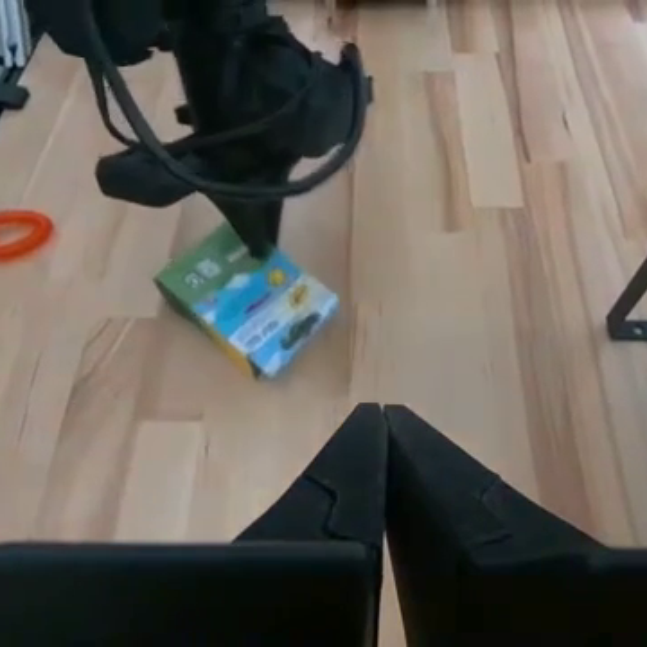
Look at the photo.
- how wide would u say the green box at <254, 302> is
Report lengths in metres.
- 0.076 m
